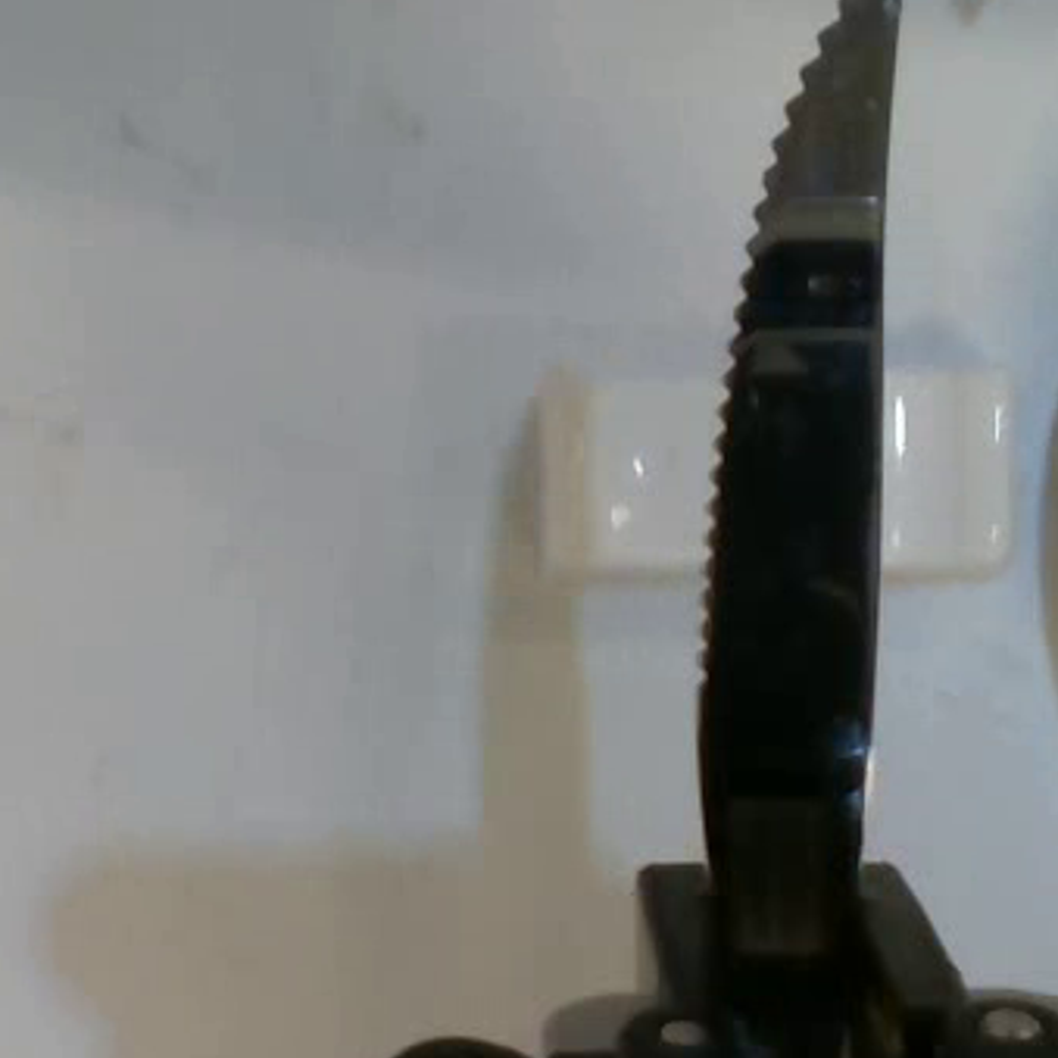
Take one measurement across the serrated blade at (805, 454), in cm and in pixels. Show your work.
Physical span ≈ 1.3 cm
Edges: (717, 450), (879, 459)
Span in pixels = √((879 − 717)² + (459 − 450)²) = 162 px
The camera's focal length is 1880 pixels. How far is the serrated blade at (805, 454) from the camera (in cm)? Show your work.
Depth = focal length × physical span ÷ span in pixels = 1880 × 1.3 ÷ 162 = 15.1 cm
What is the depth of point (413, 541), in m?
0.326
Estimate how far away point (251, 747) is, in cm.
33.0
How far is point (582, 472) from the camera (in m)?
0.307
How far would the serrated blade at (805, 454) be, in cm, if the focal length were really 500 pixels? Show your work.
Depth = focal length × physical span ÷ span in pixels = 500 × 1.3 ÷ 162 = 4.0 cm
